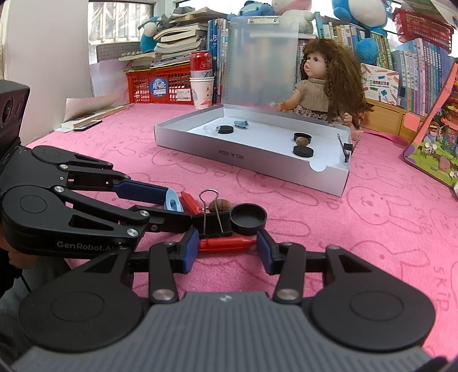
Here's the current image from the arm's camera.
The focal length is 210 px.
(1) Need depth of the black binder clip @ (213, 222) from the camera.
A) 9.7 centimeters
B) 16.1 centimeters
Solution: B) 16.1 centimeters
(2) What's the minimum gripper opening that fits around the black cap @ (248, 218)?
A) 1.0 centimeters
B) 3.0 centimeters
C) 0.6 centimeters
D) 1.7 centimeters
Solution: B) 3.0 centimeters
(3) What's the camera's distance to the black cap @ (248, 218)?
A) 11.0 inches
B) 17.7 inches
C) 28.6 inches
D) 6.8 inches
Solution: D) 6.8 inches
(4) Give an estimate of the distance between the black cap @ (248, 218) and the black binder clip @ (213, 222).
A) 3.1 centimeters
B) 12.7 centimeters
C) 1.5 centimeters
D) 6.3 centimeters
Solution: A) 3.1 centimeters
